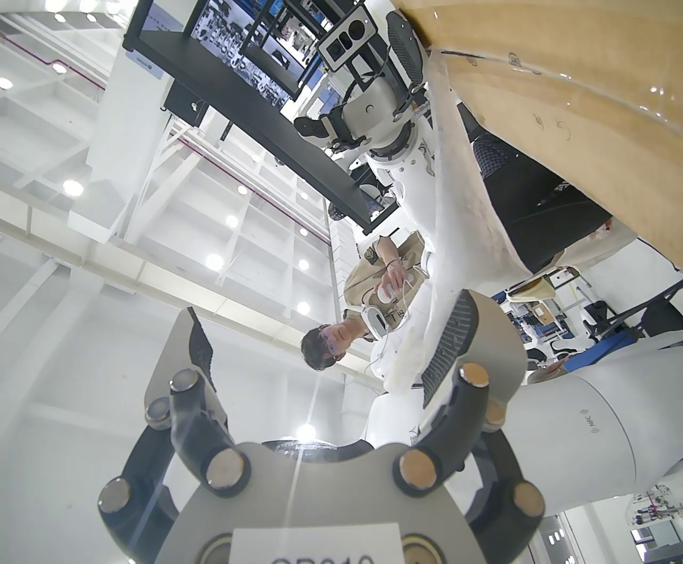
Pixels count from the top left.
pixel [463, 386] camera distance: 2.8 inches
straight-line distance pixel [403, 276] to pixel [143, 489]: 34.9 inches
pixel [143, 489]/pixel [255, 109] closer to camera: Pixel [143, 489]
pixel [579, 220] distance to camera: 26.5 inches
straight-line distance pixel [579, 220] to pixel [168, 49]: 46.7 inches
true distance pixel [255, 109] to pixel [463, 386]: 35.3 inches
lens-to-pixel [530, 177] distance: 28.0 inches
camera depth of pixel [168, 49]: 23.1 inches
